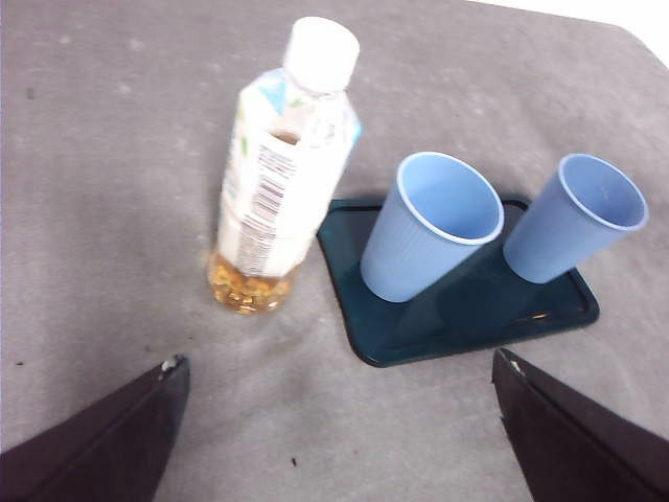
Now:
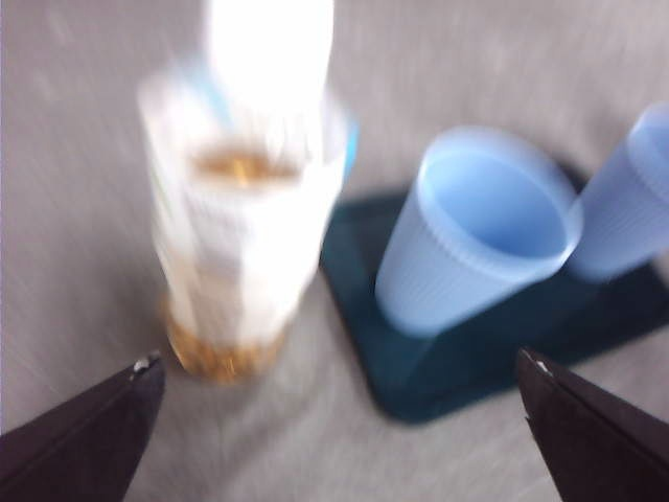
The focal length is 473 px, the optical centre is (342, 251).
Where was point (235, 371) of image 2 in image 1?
[253, 306]
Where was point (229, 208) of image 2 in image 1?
[283, 162]
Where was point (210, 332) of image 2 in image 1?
[245, 264]
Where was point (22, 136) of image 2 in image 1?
[107, 124]
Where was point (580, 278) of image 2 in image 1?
[521, 281]
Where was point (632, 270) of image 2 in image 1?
[564, 281]
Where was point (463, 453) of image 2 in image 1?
[414, 389]
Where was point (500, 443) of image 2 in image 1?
[442, 387]
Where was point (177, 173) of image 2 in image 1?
[256, 139]
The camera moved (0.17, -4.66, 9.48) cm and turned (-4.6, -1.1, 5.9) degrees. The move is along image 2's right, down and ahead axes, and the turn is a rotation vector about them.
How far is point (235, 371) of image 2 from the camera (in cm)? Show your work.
Same point in image 1: (253, 306)
Lens distortion: small
Corrected for the turn = (253, 306) rotated by (4.6, 1.1, -5.9) degrees = (267, 276)
Parallax in y = 276 - 371 = -95 px
Pixels from centre = 276 - 251 = 25 px
Depth = (focal length * move down - pixels from centre * move ahead) / parallax = (473 * (-4.66) - 25 * 9.48) / (-95) = (-2204.18 - 237) / (-95) = -2441.18 / (-95) = 25.7 cm
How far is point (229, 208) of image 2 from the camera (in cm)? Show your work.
Same point in image 1: (283, 162)
Lens distortion: small
Corrected for the turn = (283, 162) rotated by (4.6, 1.1, -5.9) degrees = (280, 129)
Parallax in y = 129 - 208 = -79 px
Pixels from centre = 129 - 251 = -122 px
Depth = (focal length * move down - pixels from centre * move ahead) / parallax = (473 * (-4.66) - (-122) * 9.48) / (-79) = (-2204.18 - (-1156.56)) / (-79) = -1047.62 / (-79) = 13.3 cm
